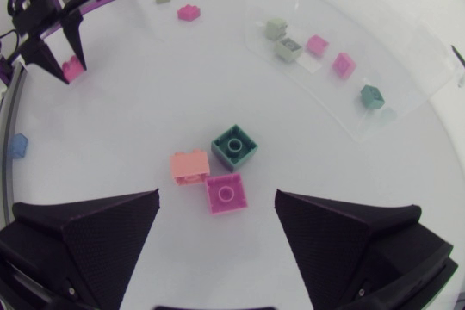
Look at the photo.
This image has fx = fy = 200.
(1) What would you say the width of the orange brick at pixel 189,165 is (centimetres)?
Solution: About 3.2 cm, judging by the image.
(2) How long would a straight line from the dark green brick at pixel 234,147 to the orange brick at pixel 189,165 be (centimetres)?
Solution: Around 5.1 cm.
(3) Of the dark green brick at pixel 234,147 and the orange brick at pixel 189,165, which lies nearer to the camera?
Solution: the orange brick
